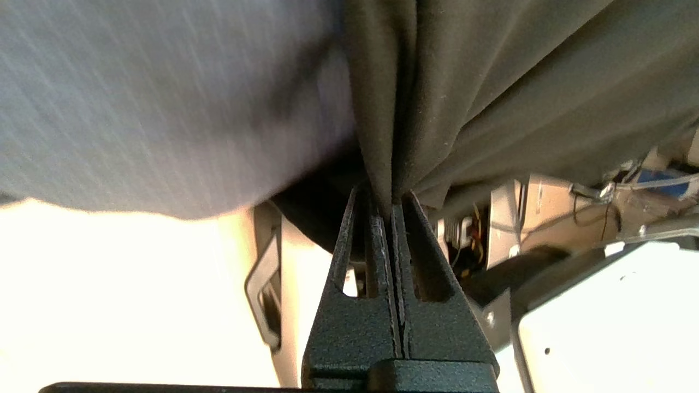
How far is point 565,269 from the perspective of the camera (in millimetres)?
323

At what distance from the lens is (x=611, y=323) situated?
0.264 meters

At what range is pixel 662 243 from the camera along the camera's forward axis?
31.2cm

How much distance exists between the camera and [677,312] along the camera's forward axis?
0.255m

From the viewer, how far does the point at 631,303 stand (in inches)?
10.65

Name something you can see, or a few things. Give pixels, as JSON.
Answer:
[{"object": "garment", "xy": [387, 136]}]
